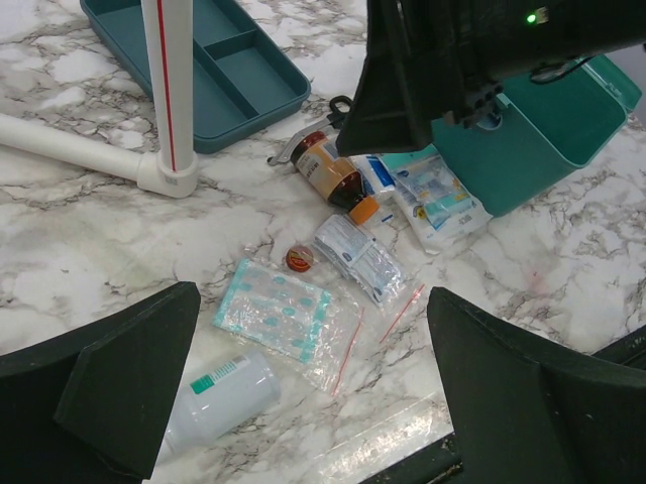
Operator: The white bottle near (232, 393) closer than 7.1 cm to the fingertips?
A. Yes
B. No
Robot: B.
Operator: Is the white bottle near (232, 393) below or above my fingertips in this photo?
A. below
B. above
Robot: A.
